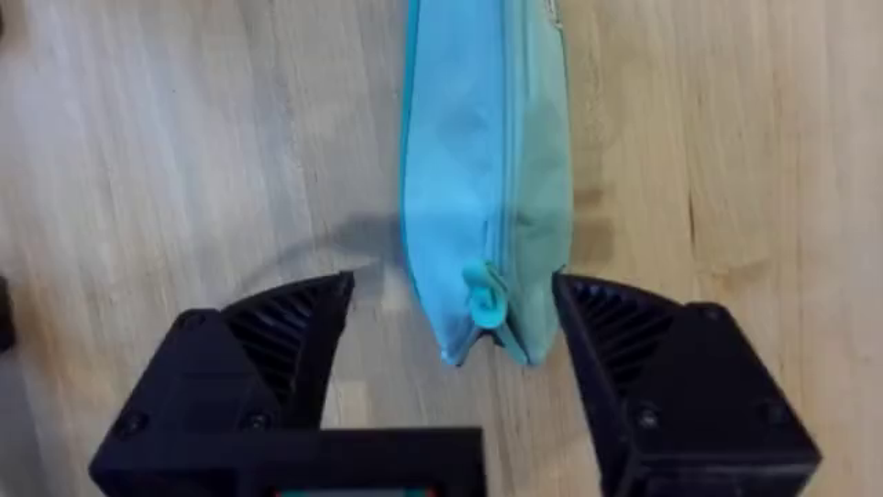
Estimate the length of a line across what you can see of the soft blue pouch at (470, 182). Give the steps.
Physical size: about 8.8 cm
Endpoints: (402, 182), (570, 182)
Size in pixels = 570 - 402 = 168 px
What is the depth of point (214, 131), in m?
0.29
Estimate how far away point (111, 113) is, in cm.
28.9
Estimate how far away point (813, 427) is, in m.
0.32
